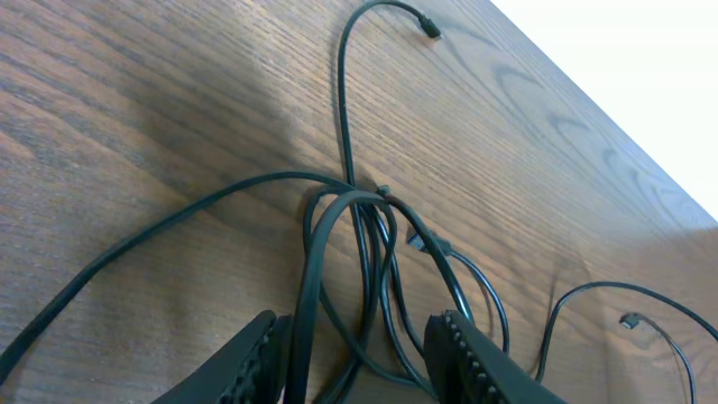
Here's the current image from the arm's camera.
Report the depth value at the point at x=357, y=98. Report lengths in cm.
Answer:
Roughly 25.7 cm from the viewpoint.
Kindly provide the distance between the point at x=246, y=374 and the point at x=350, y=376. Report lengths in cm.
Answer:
14.8 cm
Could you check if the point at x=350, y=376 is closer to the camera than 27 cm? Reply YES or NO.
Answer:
YES
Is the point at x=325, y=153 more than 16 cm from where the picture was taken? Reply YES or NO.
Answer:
YES
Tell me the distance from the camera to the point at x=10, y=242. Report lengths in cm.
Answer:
The camera is 13.6 cm from the point at x=10, y=242.
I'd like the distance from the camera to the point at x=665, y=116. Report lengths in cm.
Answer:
Approximately 53.2 cm.
